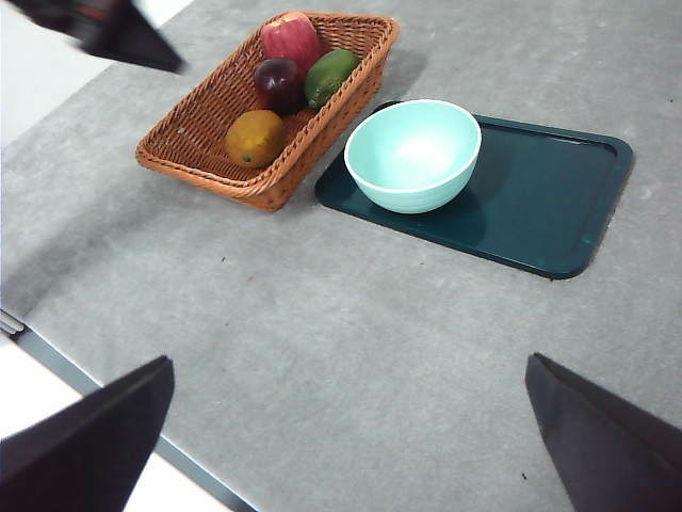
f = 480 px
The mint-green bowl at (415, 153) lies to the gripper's right.
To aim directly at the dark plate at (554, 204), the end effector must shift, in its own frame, down.
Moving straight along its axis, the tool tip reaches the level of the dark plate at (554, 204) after 297 mm.
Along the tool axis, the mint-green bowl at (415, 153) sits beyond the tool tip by 372 mm.
